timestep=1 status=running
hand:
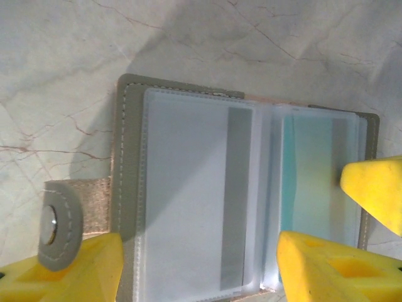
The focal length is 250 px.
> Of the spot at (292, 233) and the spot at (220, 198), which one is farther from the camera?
spot at (220, 198)
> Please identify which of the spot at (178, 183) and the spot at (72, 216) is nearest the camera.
spot at (72, 216)
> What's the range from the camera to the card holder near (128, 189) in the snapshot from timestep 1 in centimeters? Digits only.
9.7
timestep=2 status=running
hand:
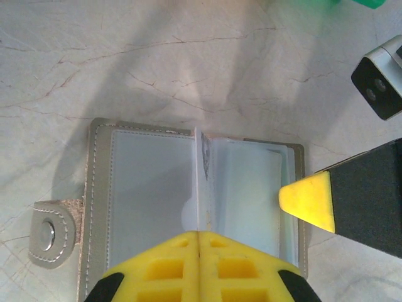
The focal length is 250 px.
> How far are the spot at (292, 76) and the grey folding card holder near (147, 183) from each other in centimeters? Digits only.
15.9
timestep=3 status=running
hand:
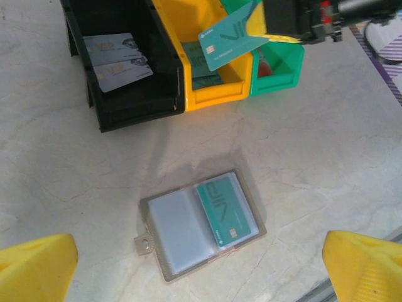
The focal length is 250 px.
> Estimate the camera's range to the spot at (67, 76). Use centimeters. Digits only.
35.1
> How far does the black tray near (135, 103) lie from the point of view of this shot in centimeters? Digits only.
31.5
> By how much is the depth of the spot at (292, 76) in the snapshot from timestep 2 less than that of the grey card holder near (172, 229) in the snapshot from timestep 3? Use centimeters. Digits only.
10.2
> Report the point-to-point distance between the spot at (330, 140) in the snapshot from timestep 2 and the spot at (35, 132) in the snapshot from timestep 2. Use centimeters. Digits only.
23.4
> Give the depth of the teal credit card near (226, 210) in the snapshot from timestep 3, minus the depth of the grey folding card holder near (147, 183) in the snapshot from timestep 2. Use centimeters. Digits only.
20.8
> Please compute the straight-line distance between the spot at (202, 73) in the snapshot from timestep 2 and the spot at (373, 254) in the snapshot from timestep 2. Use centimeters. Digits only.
24.7
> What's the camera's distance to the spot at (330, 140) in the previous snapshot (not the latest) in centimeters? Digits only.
23.2
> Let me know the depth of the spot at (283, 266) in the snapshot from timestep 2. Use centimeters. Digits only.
6.5
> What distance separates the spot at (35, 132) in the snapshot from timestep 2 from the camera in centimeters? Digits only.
11.7
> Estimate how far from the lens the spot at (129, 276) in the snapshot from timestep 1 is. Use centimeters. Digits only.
9.9
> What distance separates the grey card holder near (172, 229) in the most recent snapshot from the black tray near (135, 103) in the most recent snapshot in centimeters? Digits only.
16.8
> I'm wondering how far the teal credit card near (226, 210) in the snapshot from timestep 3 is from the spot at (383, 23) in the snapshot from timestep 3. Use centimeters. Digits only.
27.5
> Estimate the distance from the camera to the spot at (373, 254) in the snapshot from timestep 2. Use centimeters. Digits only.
24.5
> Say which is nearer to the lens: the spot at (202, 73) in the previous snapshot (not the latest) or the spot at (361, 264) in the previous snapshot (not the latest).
spot at (202, 73) in the previous snapshot (not the latest)
